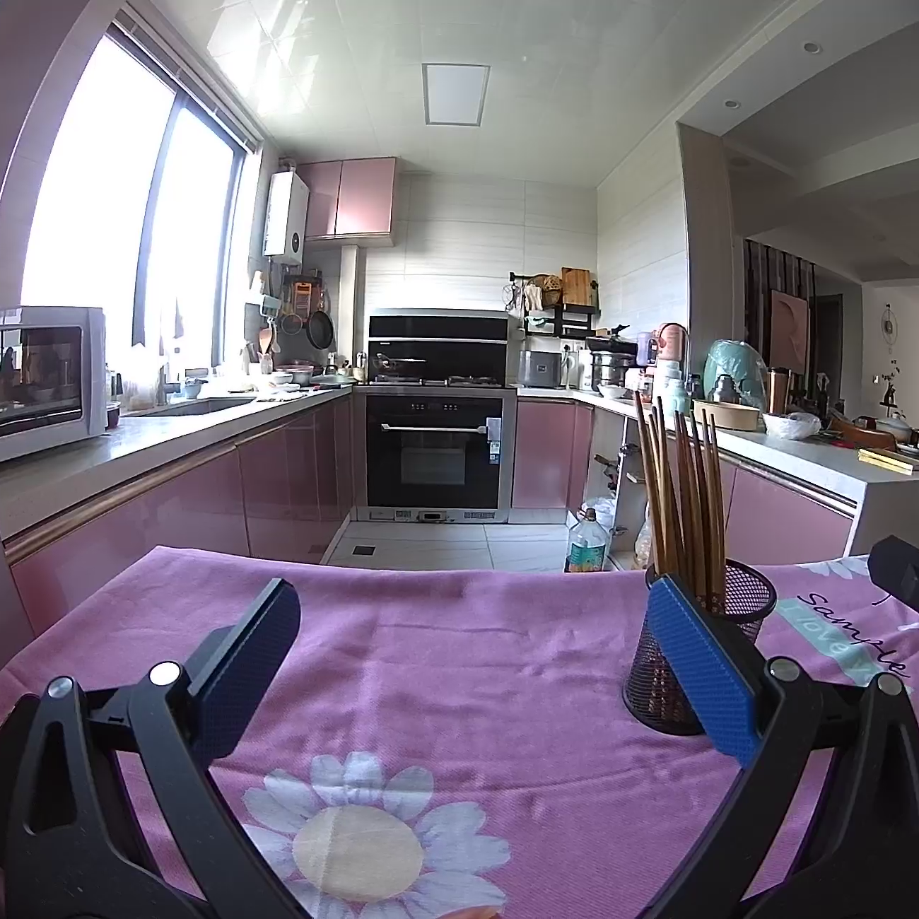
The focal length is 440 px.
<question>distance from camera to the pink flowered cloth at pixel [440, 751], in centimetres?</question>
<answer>Roughly 21.4 centimetres</answer>
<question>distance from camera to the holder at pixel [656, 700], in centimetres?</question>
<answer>Roughly 22.9 centimetres</answer>
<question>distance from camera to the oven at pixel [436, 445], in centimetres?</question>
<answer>Roughly 232.2 centimetres</answer>
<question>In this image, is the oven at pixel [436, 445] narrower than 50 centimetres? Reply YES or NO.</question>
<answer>NO</answer>
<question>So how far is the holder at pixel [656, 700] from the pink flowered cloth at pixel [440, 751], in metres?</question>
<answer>Roughly 0.138 metres</answer>
